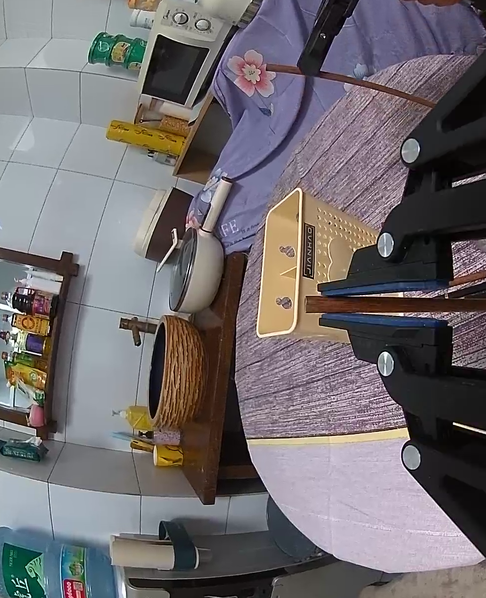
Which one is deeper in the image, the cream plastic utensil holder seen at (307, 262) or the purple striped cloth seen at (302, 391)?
purple striped cloth
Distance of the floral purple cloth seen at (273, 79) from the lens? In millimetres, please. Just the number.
708
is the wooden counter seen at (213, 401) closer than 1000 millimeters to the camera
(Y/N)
Y
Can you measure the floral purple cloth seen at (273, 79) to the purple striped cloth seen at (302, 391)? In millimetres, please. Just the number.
819
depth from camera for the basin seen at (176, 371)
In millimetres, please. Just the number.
843
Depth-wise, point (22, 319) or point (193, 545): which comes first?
point (193, 545)
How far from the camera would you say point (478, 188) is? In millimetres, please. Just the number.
42
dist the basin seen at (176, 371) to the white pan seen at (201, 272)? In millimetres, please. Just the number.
300
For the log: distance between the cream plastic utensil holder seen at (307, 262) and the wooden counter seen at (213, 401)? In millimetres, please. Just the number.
681
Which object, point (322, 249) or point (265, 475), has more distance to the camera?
point (265, 475)
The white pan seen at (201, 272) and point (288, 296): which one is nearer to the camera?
point (288, 296)
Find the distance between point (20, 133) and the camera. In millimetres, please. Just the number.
1077
